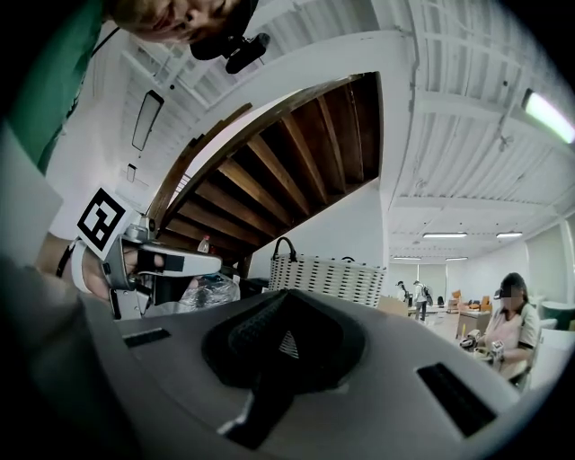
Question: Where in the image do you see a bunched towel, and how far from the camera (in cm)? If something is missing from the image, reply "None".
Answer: None

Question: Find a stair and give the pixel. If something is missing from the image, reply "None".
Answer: (269, 153)

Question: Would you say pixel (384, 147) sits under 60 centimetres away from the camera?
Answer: no

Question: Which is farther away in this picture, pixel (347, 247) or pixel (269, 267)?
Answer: Farther: pixel (269, 267)

